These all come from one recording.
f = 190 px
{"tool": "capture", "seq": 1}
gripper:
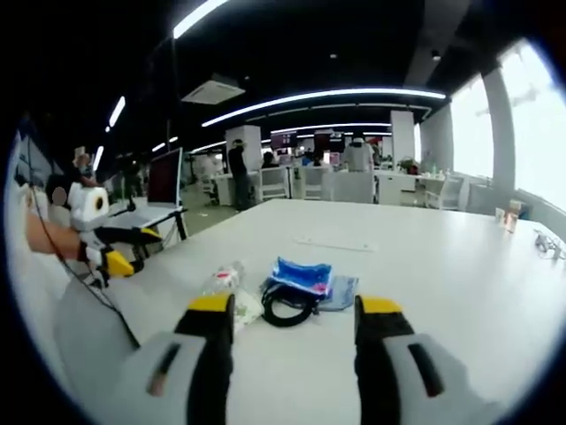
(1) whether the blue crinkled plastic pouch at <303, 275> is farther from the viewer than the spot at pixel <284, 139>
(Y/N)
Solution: N
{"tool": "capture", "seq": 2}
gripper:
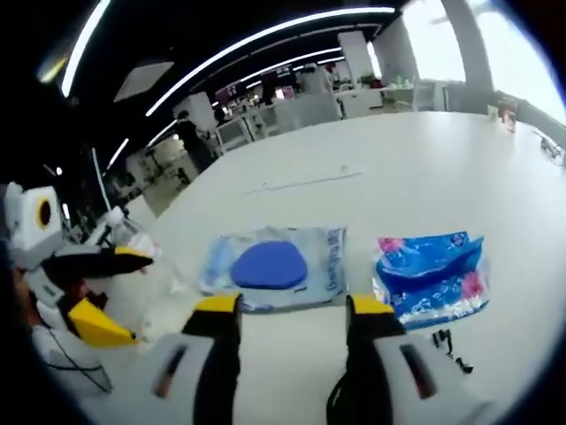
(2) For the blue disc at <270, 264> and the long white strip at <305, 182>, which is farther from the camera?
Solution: the long white strip
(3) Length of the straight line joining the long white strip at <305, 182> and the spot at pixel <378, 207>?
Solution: roughly 0.19 meters
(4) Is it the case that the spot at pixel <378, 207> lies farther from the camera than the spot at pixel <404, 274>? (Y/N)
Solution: Y
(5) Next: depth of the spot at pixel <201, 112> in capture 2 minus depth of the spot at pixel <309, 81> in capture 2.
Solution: roughly 2.57 meters
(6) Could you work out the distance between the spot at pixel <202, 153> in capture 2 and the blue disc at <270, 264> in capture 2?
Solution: roughly 3.65 meters
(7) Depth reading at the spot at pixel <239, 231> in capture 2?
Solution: roughly 0.35 meters
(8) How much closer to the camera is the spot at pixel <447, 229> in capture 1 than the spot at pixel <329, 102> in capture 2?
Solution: 0.44 meters
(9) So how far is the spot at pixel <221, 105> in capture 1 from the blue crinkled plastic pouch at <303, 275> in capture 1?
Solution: roughly 4.93 meters
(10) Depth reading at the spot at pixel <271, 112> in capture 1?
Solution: roughly 5.03 meters
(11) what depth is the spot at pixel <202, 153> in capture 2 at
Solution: roughly 3.20 meters
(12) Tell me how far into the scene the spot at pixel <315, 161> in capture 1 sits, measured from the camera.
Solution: roughly 2.88 meters
